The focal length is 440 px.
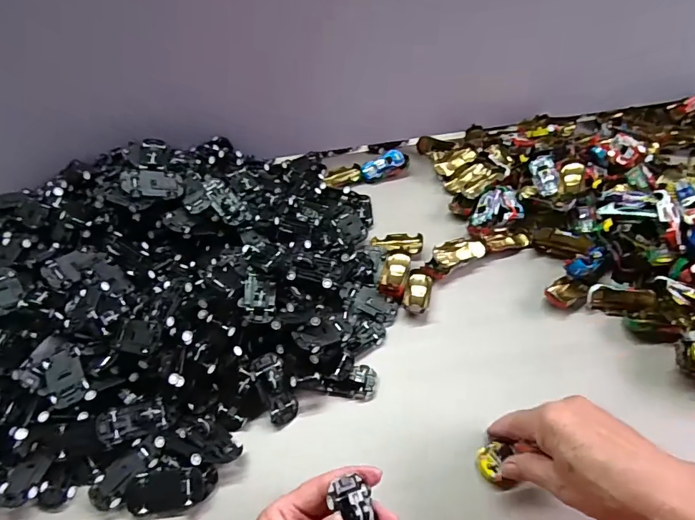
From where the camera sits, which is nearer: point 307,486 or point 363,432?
point 307,486

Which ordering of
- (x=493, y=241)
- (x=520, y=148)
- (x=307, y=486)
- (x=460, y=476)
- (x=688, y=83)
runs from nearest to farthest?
(x=307, y=486)
(x=460, y=476)
(x=493, y=241)
(x=520, y=148)
(x=688, y=83)

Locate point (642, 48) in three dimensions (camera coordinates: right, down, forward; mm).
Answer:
(714, -512, 1067)

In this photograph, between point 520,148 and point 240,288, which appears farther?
point 520,148

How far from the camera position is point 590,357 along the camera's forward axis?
0.423 metres

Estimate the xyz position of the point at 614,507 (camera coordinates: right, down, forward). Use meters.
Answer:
(0.160, 0.149, 0.265)

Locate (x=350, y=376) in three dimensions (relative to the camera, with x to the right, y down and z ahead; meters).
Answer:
(0.002, 0.112, 0.421)

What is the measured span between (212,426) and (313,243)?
0.227m

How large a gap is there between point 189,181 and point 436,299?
0.319 m

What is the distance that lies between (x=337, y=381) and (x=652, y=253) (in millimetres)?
348

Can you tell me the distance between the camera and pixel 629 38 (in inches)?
42.32

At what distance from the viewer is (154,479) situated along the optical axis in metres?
0.375

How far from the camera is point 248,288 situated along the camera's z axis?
17.32 inches

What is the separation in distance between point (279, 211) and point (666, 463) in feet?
1.409

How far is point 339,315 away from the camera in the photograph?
45.8 cm

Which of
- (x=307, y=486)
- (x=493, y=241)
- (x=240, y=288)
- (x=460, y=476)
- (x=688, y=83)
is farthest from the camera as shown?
(x=688, y=83)

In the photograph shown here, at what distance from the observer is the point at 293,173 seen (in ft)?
2.064

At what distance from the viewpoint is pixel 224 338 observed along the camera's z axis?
0.409 meters

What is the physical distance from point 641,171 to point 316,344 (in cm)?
42.1

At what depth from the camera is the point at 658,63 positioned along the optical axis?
41.54 inches

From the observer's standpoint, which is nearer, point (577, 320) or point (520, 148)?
point (577, 320)

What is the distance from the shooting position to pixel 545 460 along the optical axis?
318 millimetres

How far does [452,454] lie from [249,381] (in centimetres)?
19.3
